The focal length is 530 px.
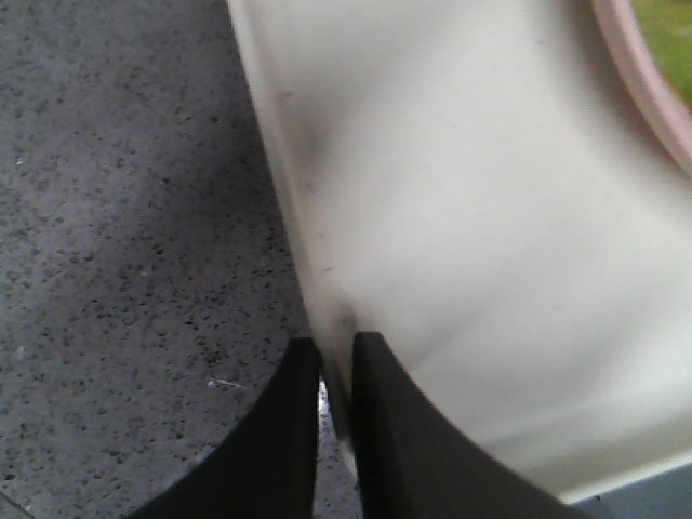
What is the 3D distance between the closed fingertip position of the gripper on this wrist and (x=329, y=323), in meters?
0.02

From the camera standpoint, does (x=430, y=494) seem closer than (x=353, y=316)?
Yes

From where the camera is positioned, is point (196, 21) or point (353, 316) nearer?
point (353, 316)

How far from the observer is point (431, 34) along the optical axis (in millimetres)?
139

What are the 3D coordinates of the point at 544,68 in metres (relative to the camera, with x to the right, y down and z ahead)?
(0.056, -0.045, 0.141)

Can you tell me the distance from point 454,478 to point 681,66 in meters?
0.13

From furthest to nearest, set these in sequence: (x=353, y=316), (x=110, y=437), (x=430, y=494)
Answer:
1. (x=110, y=437)
2. (x=353, y=316)
3. (x=430, y=494)

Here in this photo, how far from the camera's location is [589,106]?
142mm

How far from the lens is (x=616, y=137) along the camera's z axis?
0.465 feet

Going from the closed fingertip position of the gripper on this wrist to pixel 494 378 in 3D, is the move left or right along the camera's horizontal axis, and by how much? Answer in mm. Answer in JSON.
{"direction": "right", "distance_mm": 41}

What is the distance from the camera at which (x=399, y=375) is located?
0.10 m

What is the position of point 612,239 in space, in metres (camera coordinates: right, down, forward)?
(0.073, 0.000, 0.140)

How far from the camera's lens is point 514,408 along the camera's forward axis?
0.14 metres

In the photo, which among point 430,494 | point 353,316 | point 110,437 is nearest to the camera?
point 430,494

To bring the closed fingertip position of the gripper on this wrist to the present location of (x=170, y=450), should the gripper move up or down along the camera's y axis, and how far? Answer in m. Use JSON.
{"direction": "down", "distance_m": 0.048}

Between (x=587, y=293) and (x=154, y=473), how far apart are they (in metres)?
0.16

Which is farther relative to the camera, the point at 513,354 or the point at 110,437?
the point at 110,437

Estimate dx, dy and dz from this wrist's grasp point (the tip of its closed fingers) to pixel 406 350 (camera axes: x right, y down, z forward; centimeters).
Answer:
(1.9, -0.2, 1.4)

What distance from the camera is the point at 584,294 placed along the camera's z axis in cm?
13.8

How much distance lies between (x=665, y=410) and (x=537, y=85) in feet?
0.29

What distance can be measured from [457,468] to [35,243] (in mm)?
180

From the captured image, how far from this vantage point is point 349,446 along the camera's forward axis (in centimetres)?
10.3

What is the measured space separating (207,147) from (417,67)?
0.312 feet

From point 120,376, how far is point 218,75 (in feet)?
0.39

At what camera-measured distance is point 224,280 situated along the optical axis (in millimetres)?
204

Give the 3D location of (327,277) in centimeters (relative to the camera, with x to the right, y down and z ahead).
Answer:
(-0.1, 1.0, 13.5)

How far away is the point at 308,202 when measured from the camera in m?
0.14
